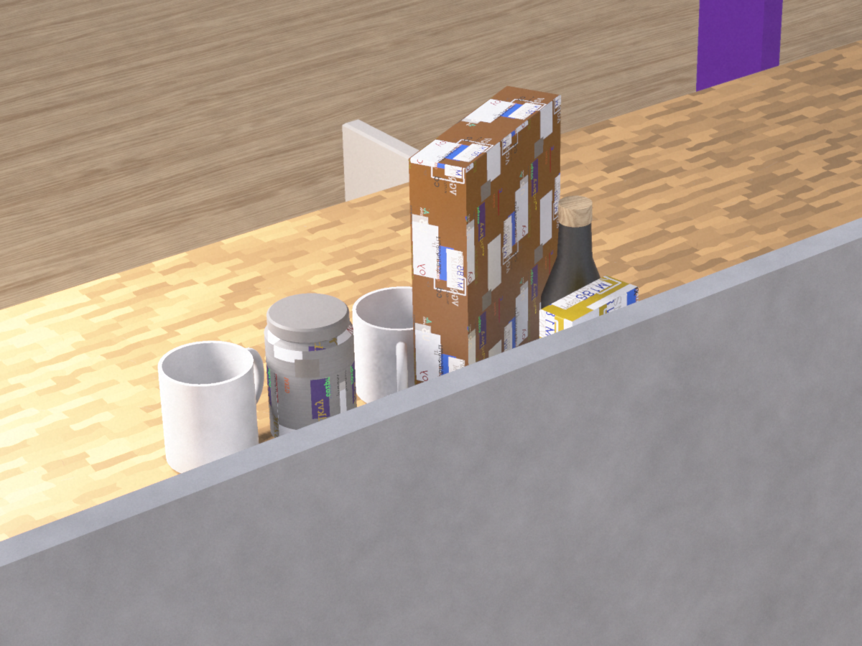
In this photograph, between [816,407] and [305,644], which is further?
[816,407]

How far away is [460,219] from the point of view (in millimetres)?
1886

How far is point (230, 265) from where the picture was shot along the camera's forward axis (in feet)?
7.654

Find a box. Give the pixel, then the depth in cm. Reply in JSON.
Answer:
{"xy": [484, 230], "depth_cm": 192.2}

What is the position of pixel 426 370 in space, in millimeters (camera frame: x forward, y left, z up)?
(1977, 4, -44)

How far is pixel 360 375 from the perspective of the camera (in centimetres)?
204.5

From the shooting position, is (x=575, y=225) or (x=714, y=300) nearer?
(x=714, y=300)

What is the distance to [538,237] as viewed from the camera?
2.034 m

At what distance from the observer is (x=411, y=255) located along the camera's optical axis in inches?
75.93

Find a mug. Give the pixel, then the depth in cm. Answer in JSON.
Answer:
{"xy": [209, 401], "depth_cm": 190.0}

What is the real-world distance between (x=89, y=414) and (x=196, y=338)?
17.6cm

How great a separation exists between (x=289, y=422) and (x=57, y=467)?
0.710 feet

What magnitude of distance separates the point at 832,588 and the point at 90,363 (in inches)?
37.15

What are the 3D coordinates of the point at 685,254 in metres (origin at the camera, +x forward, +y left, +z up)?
(2.334, -0.277, 0.075)

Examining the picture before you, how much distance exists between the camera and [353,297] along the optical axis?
7.406ft

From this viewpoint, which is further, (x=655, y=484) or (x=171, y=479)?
(x=655, y=484)

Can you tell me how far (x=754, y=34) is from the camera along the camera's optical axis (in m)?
3.986

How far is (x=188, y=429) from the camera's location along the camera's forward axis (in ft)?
6.285

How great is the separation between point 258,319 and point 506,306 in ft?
1.086
